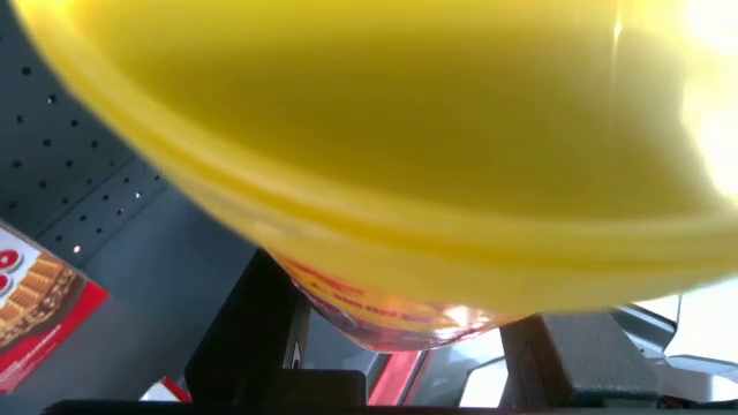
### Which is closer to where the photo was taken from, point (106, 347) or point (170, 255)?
point (106, 347)

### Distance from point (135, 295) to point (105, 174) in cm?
11.3 centimeters

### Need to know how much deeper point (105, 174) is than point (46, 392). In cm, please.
4.5 centimeters

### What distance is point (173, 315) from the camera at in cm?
33.9 centimeters

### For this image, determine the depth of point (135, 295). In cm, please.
34.7 centimeters

